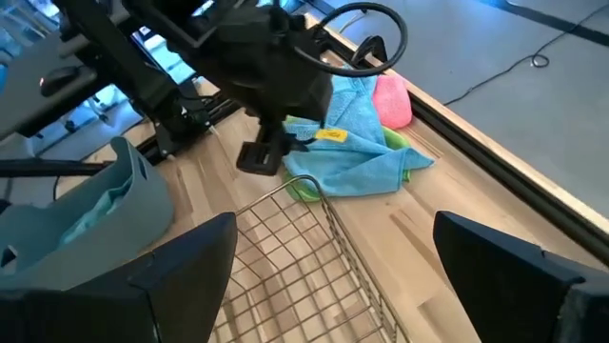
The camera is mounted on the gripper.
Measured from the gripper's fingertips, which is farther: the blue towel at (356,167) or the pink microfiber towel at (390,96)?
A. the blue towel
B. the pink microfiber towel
B
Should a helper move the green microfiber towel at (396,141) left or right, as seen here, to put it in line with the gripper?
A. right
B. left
B
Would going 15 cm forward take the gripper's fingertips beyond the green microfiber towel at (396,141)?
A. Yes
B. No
B
